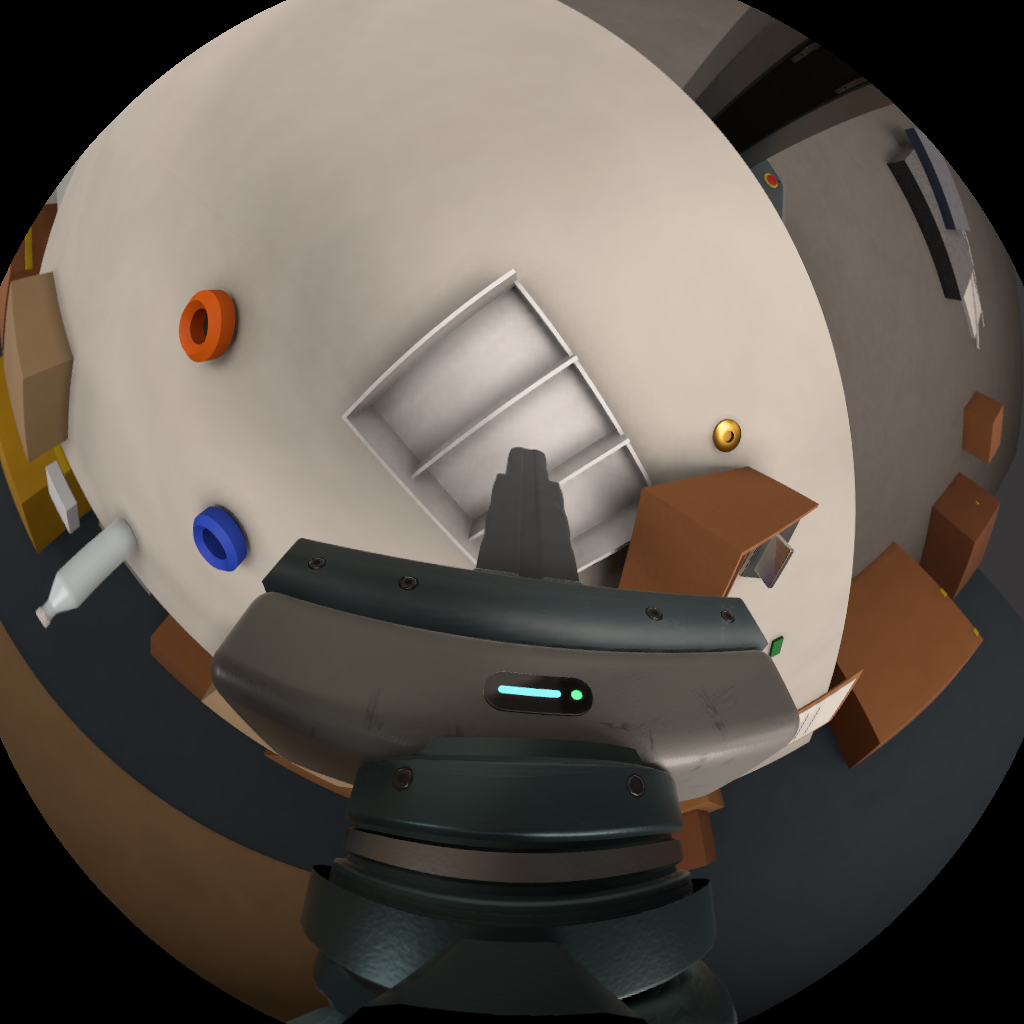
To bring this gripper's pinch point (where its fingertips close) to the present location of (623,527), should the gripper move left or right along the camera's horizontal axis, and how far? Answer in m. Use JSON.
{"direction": "right", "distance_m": 0.090}

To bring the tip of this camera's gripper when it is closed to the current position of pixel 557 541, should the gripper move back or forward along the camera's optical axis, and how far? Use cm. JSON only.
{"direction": "back", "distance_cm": 9.0}

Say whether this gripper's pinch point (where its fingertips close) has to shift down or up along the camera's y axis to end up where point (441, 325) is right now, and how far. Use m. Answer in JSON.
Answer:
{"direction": "up", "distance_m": 0.093}

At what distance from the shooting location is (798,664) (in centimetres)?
46.2

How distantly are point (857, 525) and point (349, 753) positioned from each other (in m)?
2.238

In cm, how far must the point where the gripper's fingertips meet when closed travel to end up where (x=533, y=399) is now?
8.3

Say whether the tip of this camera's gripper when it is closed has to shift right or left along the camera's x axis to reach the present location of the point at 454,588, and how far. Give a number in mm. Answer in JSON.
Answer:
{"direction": "left", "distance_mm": 21}

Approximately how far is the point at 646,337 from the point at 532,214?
13.5cm

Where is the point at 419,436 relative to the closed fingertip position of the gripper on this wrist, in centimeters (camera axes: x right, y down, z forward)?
(-8.8, -3.7, 7.2)

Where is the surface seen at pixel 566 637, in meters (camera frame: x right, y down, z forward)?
(0.011, 0.026, 0.065)

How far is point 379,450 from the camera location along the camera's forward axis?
0.242 metres

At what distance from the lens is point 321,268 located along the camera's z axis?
20.5 centimetres

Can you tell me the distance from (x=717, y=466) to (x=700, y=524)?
0.143 meters

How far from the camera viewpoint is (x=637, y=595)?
80 mm

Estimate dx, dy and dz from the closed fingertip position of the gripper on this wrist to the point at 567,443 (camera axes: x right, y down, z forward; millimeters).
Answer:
(39, -30, 71)

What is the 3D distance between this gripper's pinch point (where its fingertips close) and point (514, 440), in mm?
79

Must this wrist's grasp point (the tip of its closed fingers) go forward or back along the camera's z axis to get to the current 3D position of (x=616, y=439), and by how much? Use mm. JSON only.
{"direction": "forward", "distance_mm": 45}

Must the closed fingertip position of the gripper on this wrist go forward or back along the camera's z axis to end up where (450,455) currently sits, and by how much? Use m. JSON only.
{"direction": "forward", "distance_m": 0.080}

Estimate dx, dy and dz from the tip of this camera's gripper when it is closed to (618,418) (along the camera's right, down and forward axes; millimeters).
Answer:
(81, -51, 60)

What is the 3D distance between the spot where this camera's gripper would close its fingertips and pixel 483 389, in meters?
0.092
